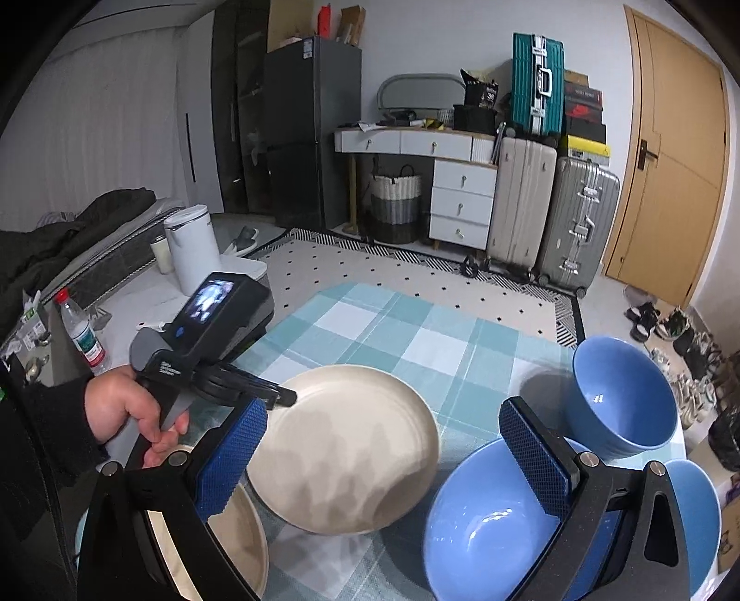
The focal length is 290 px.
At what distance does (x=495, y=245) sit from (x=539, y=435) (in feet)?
5.059

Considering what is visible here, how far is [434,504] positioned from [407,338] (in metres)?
0.269

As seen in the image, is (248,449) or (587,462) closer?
(587,462)

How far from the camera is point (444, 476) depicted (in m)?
0.244

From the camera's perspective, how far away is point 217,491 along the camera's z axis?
0.063 meters

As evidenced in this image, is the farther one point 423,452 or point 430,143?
point 430,143

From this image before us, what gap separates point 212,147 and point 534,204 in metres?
2.659

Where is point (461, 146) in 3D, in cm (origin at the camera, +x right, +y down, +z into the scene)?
(40.4, -89.2, 122.1)

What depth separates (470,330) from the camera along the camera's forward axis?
41.9 cm

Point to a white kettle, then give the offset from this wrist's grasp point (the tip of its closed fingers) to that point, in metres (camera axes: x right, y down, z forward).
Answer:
[192, 250], offset (-0.482, -0.213, 0.454)

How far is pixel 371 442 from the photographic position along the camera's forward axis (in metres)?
0.273

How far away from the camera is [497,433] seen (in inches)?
11.06

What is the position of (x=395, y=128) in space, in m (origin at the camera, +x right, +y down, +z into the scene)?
(0.069, -1.053, 1.298)

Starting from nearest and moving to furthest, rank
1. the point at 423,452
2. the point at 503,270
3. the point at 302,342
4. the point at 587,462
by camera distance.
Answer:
the point at 587,462, the point at 423,452, the point at 302,342, the point at 503,270

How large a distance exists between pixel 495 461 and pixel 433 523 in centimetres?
7.1

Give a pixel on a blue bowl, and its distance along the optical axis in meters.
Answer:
[490,523], 0.190 meters

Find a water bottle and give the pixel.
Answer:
(83,338)

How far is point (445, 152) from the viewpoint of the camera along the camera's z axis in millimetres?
1272

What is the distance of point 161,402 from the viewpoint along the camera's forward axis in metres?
0.148

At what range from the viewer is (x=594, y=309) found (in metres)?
1.230
